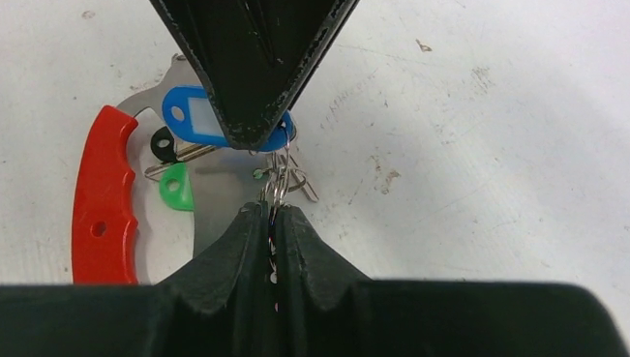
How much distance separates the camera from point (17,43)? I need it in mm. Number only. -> 208
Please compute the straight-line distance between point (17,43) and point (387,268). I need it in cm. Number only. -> 22.2
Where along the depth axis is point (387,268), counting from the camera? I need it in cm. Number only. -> 19.3
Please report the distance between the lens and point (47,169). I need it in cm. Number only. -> 18.2
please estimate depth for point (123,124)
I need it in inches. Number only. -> 7.2
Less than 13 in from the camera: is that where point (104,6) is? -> Yes.
